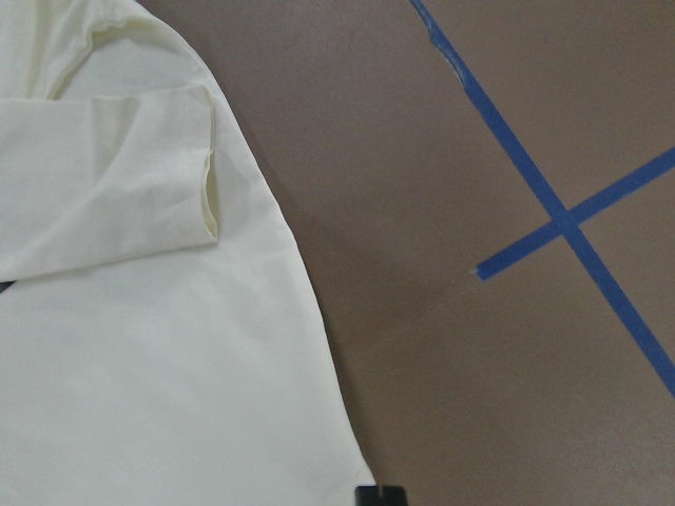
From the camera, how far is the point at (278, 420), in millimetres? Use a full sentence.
The point at (278, 420) is at a depth of 274 mm.
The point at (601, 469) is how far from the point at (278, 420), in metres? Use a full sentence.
The 3D distance between the point at (278, 420) and the point at (601, 469) comes to 0.179 m.
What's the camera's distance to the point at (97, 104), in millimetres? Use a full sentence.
Looking through the camera, the point at (97, 104) is about 334 mm away.
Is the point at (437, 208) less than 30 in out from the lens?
yes
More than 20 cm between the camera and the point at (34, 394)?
yes
